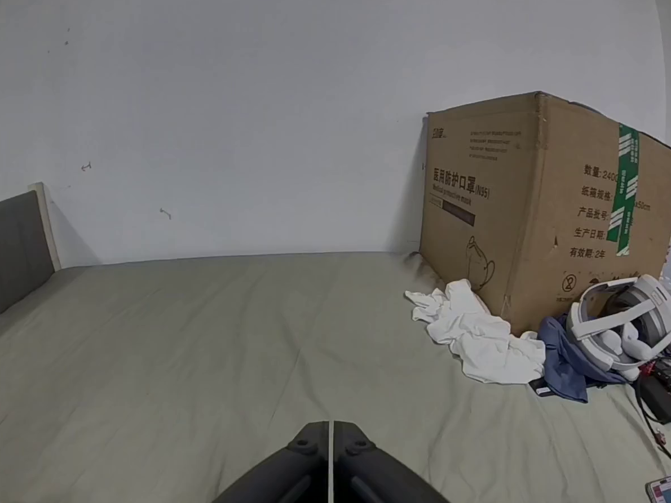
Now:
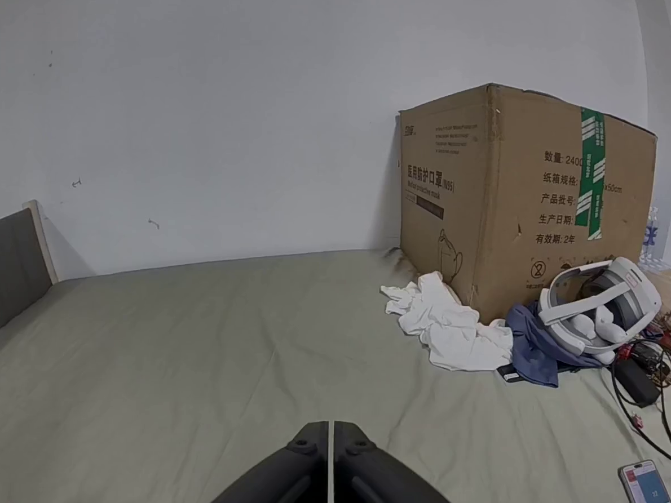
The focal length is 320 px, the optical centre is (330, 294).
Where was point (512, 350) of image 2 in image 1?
[544, 363]
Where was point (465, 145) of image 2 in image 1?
[505, 152]
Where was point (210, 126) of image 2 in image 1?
[231, 115]
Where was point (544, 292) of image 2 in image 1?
[574, 306]
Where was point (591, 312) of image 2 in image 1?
[619, 328]
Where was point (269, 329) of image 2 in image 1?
[291, 332]
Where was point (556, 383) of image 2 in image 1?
[585, 399]
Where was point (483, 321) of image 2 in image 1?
[514, 333]
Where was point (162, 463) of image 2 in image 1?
[180, 477]
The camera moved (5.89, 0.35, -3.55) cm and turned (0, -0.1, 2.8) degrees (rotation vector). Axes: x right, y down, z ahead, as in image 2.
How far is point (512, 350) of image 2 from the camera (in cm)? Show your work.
Same point in image 1: (544, 363)
Lens distortion: too large to triangulate
Depth ≈ 51.8 cm
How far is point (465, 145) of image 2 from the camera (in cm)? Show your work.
Same point in image 1: (505, 152)
Lens distortion: too large to triangulate
Depth ≈ 57.1 cm
